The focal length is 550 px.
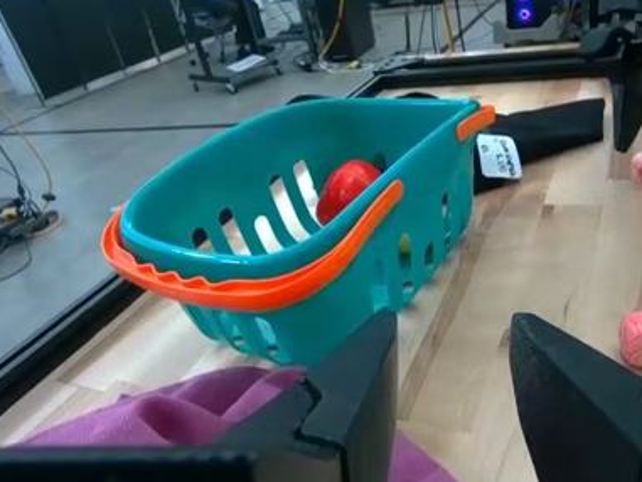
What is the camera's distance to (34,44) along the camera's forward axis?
16.497 feet

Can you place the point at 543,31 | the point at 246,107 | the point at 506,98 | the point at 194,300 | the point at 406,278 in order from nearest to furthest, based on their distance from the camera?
1. the point at 194,300
2. the point at 406,278
3. the point at 506,98
4. the point at 543,31
5. the point at 246,107

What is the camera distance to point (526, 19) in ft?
10.70

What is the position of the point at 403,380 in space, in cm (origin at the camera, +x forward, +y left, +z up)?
(28.7, -4.4, -7.4)

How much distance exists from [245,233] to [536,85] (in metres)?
0.49

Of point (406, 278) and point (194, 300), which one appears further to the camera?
point (406, 278)

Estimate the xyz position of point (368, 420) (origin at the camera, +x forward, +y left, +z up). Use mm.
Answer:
(70, -6, -23)

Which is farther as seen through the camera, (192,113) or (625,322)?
(192,113)

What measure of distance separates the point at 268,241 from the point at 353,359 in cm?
35.7

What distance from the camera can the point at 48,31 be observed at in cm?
505.8

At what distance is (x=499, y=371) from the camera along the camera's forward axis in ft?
0.90

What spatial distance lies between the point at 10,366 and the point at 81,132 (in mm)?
4555

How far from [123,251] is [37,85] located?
5545 mm

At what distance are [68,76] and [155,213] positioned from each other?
5.55m

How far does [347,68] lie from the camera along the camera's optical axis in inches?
170.82

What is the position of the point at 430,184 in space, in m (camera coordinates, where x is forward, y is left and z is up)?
(0.313, -0.064, 0.033)

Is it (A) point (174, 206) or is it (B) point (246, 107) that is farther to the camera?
(B) point (246, 107)

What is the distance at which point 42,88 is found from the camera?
515.7cm

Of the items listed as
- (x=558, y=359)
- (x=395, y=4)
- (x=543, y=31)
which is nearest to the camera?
(x=558, y=359)

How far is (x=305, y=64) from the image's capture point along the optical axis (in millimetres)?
4655

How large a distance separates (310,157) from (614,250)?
24.4 cm

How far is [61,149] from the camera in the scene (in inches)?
167.81

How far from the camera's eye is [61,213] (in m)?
3.26
